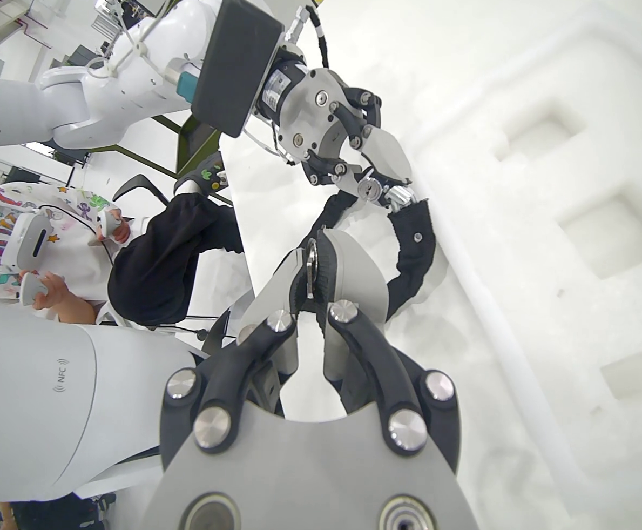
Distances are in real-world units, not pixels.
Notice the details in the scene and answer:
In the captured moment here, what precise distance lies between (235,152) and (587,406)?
632 mm

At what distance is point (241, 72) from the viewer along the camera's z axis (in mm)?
134

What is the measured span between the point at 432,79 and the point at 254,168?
33.5cm

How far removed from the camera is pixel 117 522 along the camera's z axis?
67.25 inches

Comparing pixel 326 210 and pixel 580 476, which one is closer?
pixel 580 476

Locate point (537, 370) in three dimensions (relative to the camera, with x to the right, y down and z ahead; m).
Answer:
(0.142, 0.070, 0.164)

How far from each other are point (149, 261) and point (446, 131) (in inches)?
23.11

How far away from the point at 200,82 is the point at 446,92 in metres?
0.269

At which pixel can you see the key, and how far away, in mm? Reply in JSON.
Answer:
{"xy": [310, 270], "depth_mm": 117}

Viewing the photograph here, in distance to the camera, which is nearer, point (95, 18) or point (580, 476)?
point (580, 476)

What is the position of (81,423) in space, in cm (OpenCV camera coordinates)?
(-27.5, 18.3, 28.3)

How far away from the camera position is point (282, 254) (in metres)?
0.393

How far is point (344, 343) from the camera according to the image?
0.277ft

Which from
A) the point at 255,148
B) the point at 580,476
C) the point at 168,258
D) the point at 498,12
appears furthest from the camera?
the point at 168,258

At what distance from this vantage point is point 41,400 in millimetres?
254

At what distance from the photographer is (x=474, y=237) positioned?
0.668 feet

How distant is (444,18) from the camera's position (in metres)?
0.291

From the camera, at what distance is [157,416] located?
1.235 ft
